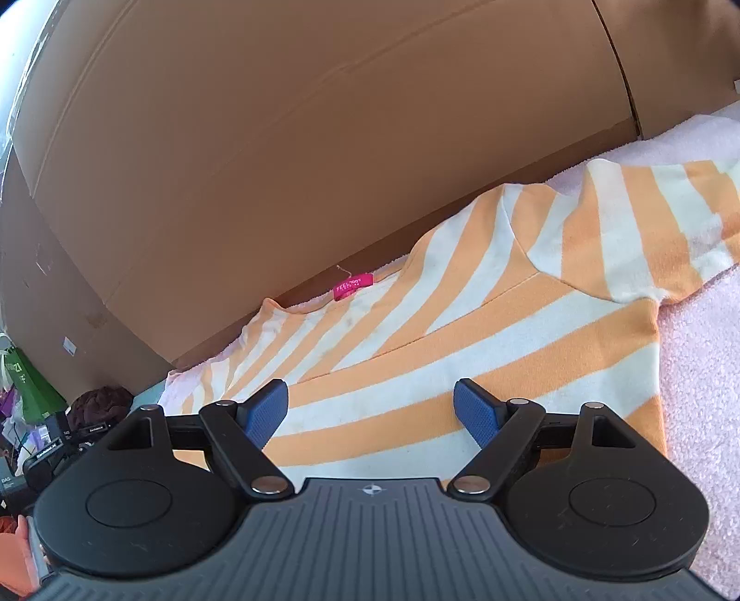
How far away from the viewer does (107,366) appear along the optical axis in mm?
591

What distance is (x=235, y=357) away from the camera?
0.35 metres

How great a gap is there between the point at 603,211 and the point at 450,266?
0.10m

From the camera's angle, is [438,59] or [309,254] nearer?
[438,59]

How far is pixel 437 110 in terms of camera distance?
0.717 feet

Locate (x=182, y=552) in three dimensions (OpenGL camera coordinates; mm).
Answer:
(-26, -35, -34)

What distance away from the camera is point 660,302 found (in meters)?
0.10

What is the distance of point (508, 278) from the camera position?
7.18 inches

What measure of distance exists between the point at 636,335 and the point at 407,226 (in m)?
0.21

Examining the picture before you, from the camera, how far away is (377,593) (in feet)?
0.10

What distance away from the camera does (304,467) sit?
175 mm

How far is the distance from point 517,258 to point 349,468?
14.7cm

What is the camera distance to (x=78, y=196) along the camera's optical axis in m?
0.28

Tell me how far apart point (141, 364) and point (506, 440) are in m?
0.67

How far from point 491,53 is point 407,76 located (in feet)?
0.21

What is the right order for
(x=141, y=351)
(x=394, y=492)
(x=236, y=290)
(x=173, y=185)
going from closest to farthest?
(x=394, y=492) < (x=173, y=185) < (x=236, y=290) < (x=141, y=351)

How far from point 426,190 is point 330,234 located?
0.09 m

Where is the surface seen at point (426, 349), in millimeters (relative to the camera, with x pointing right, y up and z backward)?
(32, -26, -188)

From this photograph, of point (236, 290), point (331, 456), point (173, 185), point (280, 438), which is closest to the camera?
point (331, 456)

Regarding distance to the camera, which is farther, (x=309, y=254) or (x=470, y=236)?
(x=309, y=254)

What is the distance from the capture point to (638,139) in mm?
205

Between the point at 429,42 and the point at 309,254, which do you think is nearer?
the point at 429,42

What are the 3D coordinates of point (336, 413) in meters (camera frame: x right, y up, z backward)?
(-0.019, -0.065, -0.195)
